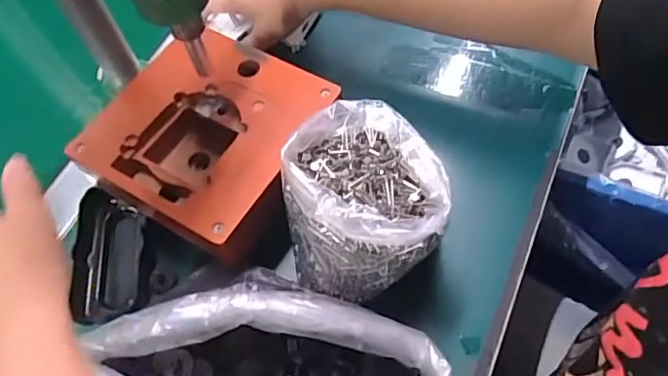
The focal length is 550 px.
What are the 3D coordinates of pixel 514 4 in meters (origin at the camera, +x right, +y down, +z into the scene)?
(0.131, -0.133, 0.400)

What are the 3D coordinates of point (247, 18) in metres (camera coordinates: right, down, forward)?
(-0.078, -0.154, 0.512)

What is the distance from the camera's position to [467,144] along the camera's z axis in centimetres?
50.6

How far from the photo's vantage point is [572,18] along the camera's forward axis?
37.1cm

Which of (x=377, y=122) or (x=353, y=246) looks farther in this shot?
(x=377, y=122)

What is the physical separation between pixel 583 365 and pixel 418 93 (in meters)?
0.291

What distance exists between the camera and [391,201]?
356 millimetres

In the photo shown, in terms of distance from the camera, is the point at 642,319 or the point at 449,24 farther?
the point at 449,24

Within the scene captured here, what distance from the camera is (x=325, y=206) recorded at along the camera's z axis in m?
0.333

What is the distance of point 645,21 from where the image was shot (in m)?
0.320

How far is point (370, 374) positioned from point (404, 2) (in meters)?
0.279

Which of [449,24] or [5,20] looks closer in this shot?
[449,24]

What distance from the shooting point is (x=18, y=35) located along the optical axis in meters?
0.917

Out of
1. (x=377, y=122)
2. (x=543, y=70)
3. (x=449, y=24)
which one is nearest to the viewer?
(x=377, y=122)

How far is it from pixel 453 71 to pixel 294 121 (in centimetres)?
18.2

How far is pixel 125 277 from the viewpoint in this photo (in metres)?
0.438

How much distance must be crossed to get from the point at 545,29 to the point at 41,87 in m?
0.882

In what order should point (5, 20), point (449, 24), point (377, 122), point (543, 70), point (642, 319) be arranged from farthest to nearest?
point (5, 20), point (543, 70), point (449, 24), point (377, 122), point (642, 319)

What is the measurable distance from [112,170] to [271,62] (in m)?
0.143

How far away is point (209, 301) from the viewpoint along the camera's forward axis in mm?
348

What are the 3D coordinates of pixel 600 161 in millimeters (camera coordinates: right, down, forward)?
(379, -38, 772)

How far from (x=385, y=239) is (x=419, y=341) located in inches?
2.91

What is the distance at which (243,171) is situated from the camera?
0.391 meters
